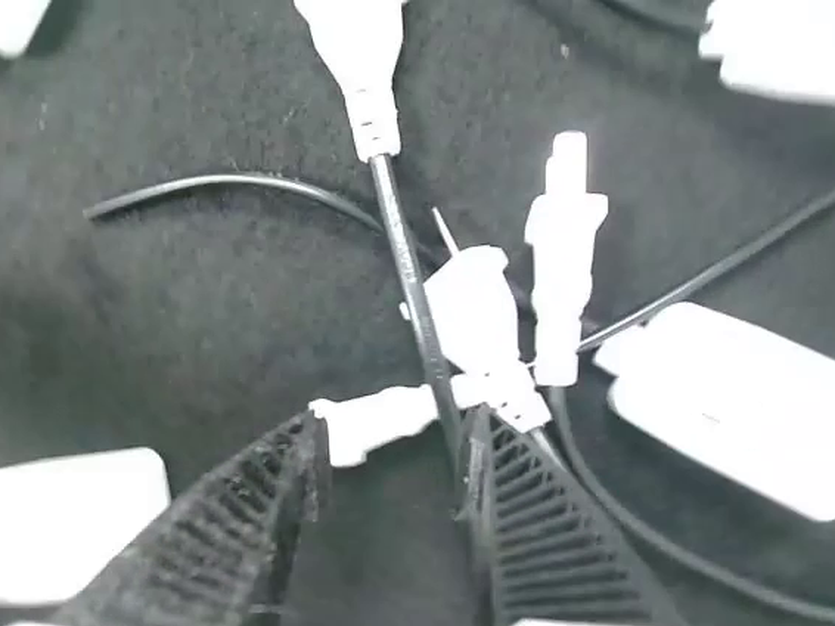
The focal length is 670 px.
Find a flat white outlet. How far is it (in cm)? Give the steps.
Pixel: (738, 400)
Edges: (706, 467), (771, 333)
Apparent size = √((771 − 706)² + (467 − 333)²) = 149 px
Actual size ≈ 3.0 cm
Distance from the camera = focal length × actual size / apparent size = 670 × 3.0 / 149 = 13.5 cm
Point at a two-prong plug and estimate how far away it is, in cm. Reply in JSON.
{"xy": [480, 310], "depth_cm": 14.9}
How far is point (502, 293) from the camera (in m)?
0.151
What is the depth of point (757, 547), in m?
0.161
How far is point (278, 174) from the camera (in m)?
0.158
